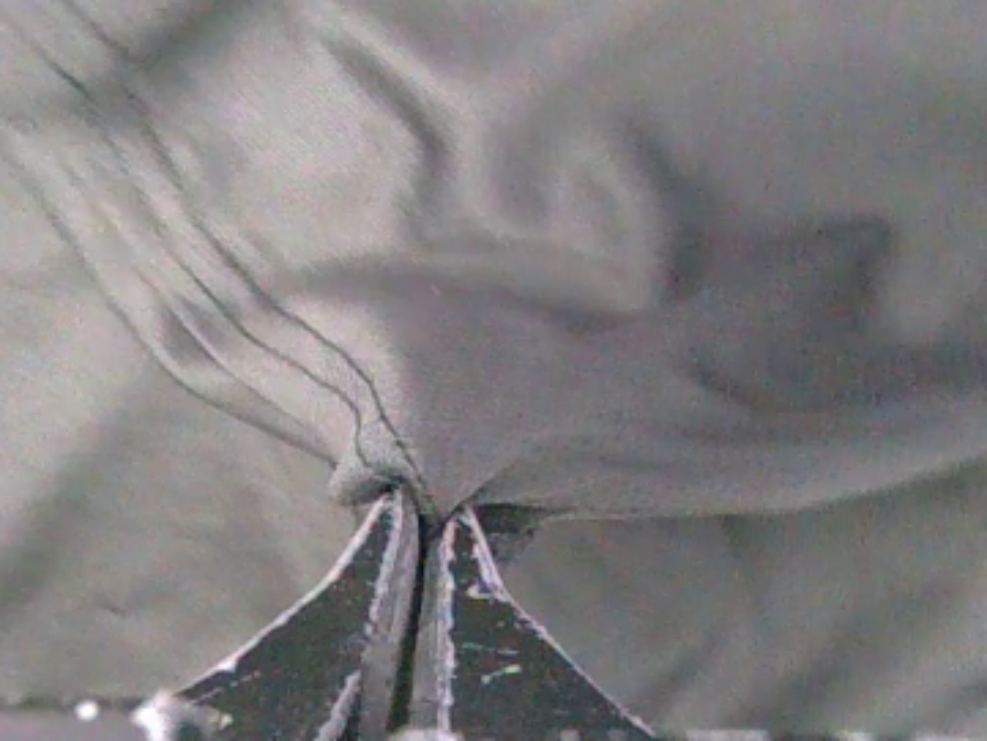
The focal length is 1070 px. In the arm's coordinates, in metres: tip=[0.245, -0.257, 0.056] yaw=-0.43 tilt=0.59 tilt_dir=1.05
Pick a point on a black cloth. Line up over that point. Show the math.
Black cloth: pixel (780, 165)
Spot straight below the gripper: (427, 427)
Error right in the picture ≈ 0.059 m
Error up in the picture ≈ 0.047 m
Picture right, in the arm's axes = (cos(yaw), sin(yaw)) = (cos(-0.43), sin(-0.43)) = (0.909, -0.417)
Picture up, in the arm's axes = (-sin(yaw), cos(yaw)) = (0.417, 0.909)
Move = error right × picture right + error up × picture up = 0.059 × (0.909, -0.417) + 0.047 × (0.417, 0.909) = (0.073, 0.018) m
New position = tip + move = (0.245, -0.257) + (0.073, 0.018) = (0.318, -0.239) m
Length of the move = √(0.073² + 0.018²) = 0.075 m
Already lined up (within 0.02 m)? 0.075 ≥ 0.02, so no
